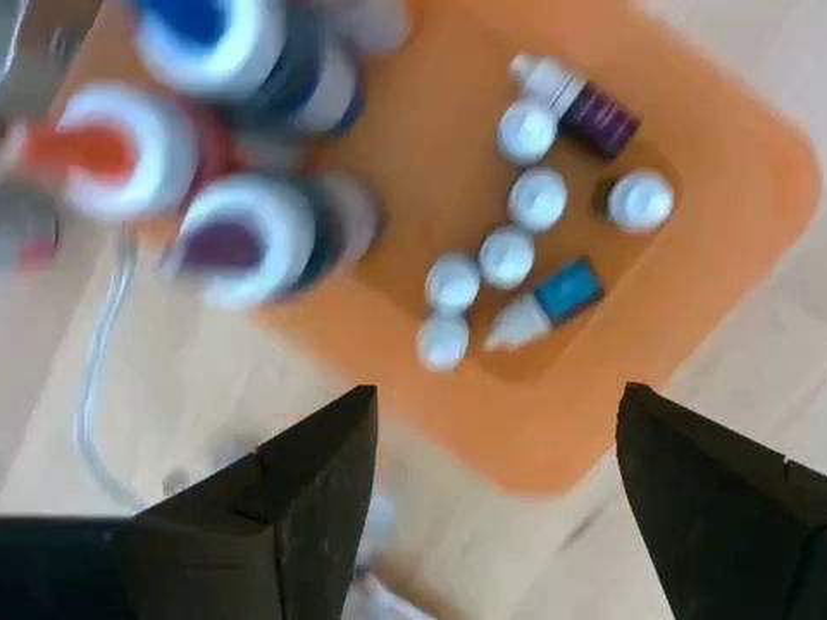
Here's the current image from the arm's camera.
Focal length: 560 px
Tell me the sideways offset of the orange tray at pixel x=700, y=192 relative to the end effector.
93mm right

